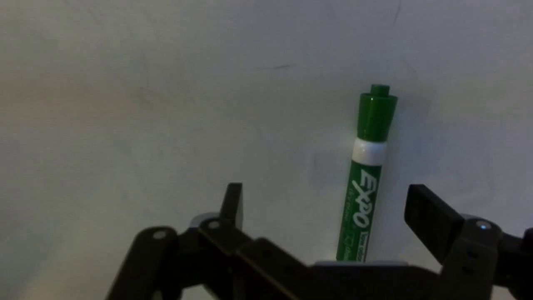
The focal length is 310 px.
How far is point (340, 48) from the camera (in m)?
0.160
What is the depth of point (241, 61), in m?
0.163
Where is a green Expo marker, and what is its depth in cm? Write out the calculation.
Position in the image: (376, 102)
Endpoints: (350, 171), (380, 175)
Span in the image = √((380 - 350)² + (175 - 171)²) = 30 px
Real span ≈ 1.5 cm
Depth = focal length · real span / span in the image = 310 · 1.5 / 30 = 15.5 cm
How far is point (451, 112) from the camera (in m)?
0.168
